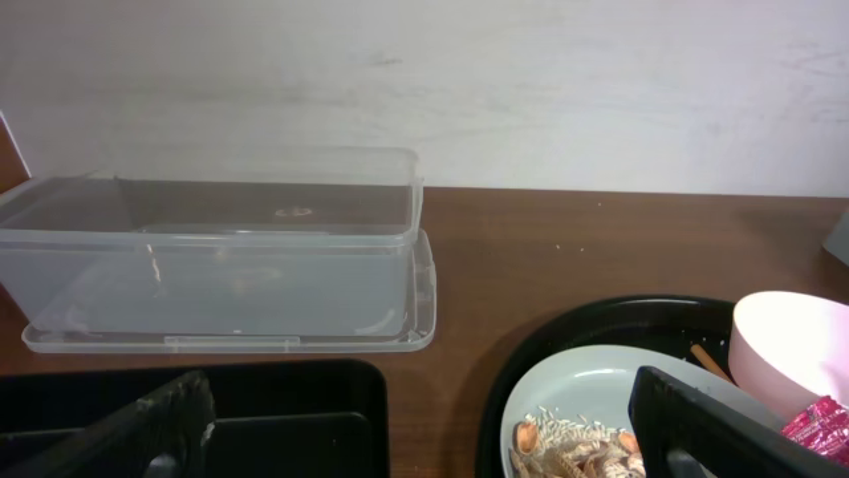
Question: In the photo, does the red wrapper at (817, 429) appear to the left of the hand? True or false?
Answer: false

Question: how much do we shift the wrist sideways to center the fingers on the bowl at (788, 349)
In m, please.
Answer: 0.28 right

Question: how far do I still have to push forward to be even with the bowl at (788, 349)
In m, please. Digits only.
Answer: 0.19

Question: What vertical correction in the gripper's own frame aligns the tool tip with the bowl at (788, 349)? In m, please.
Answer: 0.15 down

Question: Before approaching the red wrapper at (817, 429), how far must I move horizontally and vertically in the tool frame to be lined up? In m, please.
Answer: 0.22 right; 0.12 down

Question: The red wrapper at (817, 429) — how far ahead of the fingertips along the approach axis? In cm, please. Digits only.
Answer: 9

